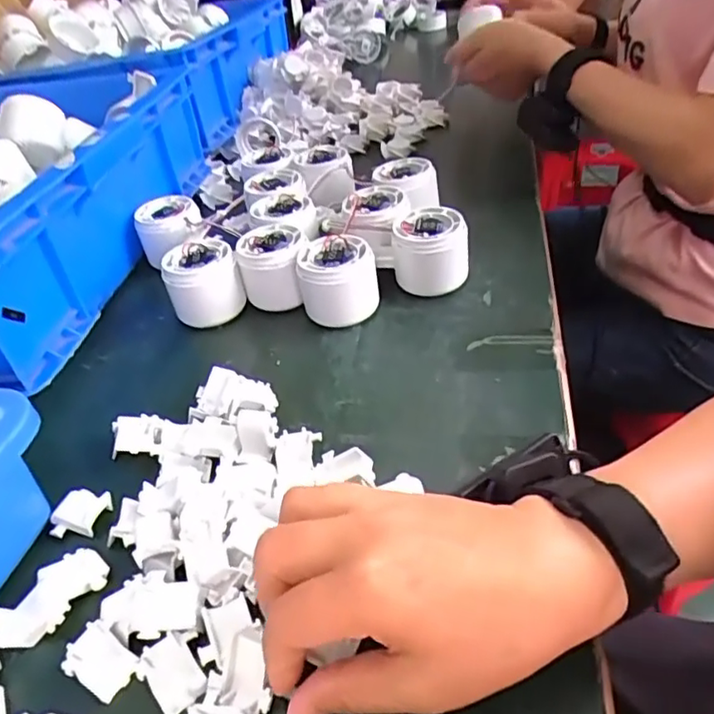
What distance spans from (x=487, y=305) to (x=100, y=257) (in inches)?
12.66

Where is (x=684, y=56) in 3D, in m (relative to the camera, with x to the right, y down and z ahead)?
(0.320, -0.294, 0.594)

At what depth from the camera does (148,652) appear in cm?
27.9

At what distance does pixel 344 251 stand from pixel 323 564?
0.269m

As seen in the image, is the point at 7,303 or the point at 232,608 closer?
the point at 232,608

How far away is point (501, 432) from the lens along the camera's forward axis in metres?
0.362

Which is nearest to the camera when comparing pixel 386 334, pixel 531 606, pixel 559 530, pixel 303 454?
pixel 531 606

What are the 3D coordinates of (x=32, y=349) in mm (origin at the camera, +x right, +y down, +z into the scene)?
(-230, -5, 432)

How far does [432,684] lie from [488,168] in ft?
2.535

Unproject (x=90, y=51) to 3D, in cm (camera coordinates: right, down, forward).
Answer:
(-29.7, -34.1, 67.8)

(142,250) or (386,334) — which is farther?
(142,250)

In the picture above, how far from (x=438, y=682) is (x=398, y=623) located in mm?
28

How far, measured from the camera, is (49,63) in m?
0.688

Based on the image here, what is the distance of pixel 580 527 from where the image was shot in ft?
0.780

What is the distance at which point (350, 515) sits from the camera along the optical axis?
0.810 ft

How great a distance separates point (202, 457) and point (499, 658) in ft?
0.690

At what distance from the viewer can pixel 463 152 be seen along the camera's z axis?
847 mm

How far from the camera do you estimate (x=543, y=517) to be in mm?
246

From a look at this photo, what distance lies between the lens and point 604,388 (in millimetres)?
697

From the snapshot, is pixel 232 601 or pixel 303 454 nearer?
pixel 232 601

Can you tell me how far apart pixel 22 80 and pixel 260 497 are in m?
0.636

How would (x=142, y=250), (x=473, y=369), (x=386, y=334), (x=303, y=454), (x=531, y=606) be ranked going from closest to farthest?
(x=531, y=606), (x=303, y=454), (x=473, y=369), (x=386, y=334), (x=142, y=250)

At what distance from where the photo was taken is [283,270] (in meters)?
0.467
